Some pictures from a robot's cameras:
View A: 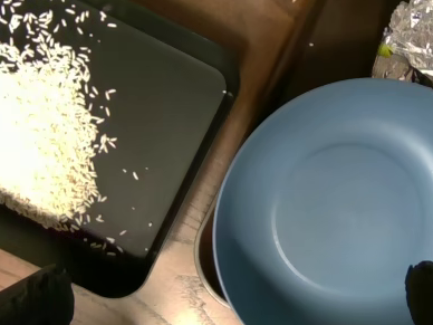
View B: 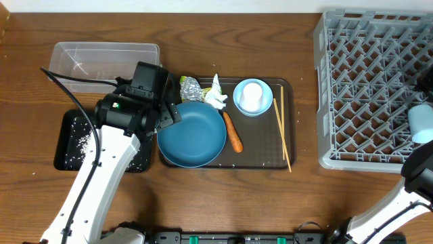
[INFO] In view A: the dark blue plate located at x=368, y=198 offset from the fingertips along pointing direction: 0.164 m
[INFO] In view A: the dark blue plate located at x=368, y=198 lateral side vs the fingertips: right
